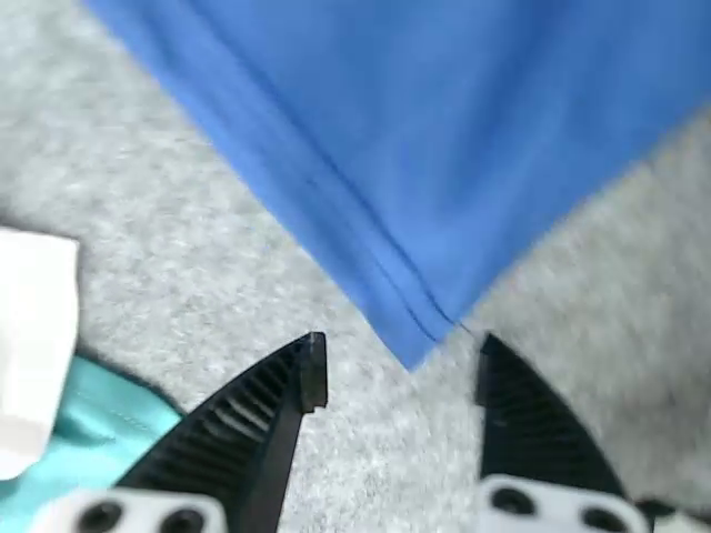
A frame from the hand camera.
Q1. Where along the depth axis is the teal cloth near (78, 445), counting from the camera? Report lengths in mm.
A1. ~163 mm

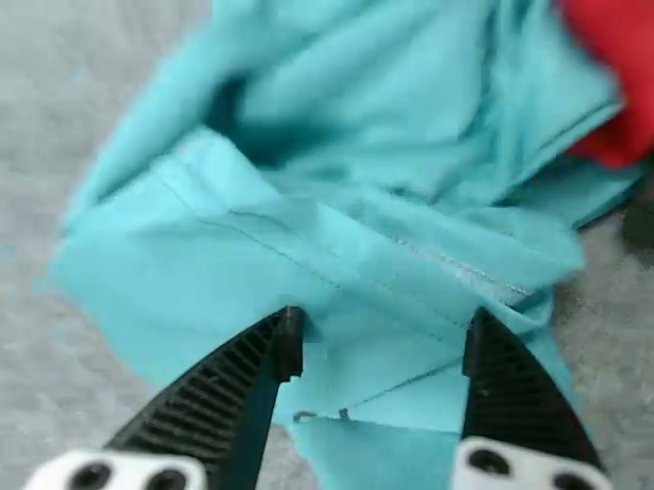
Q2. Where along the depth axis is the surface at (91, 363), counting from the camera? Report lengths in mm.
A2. ~173 mm

